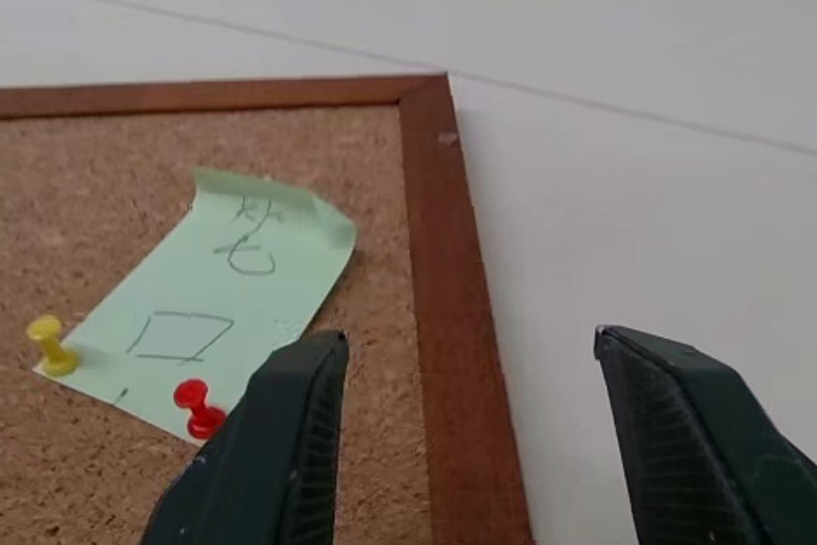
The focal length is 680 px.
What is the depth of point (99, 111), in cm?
22.1
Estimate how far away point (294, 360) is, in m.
0.097
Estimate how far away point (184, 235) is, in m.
0.180
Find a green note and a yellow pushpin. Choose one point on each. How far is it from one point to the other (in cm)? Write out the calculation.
Green note: at (233, 285), depth ≈ 16.6 cm
Yellow pushpin: at (59, 360), depth ≈ 14.7 cm
Gap across the image ≈ 3.7 cm
Depth gap = 16.6 - 14.7 = 1.9 cm
Distance = sqrt(gap across the image^2 + depth gap^2) = sqrt(3.7^2 + 1.9^2) = 4.2 cm
